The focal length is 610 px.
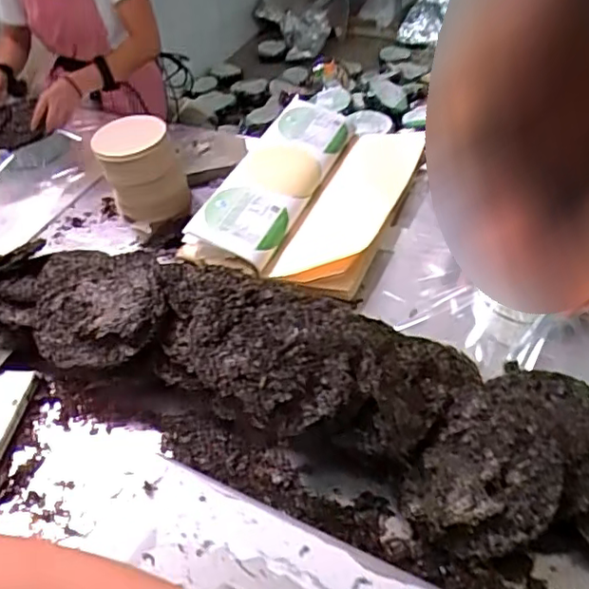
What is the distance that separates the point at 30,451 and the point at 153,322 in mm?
250

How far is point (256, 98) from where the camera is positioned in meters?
2.32

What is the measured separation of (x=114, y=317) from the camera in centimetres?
87.1

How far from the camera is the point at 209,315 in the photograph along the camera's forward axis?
859 mm

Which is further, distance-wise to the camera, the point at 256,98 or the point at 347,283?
the point at 256,98

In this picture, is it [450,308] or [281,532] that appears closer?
[281,532]

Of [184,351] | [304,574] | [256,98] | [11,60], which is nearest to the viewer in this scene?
[304,574]

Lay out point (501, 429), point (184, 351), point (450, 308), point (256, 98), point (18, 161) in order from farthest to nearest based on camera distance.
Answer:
point (256, 98)
point (18, 161)
point (450, 308)
point (184, 351)
point (501, 429)

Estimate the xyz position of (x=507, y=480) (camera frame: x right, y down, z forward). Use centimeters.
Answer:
(24.6, 21.4, 70.0)

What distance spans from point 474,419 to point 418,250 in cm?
41.6

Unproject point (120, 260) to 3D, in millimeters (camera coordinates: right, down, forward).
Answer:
(-275, -53, 957)

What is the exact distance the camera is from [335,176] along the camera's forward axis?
1.20 m

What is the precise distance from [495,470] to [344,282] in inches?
15.15

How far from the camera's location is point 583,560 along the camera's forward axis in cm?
68.7

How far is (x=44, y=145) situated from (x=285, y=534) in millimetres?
1066

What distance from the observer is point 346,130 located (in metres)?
1.25

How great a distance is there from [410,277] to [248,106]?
1497 mm

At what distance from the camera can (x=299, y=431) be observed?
0.74 metres

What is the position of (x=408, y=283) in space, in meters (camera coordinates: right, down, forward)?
(0.197, -0.019, 1.052)

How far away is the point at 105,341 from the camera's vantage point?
851 mm

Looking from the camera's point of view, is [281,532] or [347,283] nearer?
[281,532]

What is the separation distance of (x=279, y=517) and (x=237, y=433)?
28.2cm

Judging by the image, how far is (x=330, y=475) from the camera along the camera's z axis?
0.79 meters
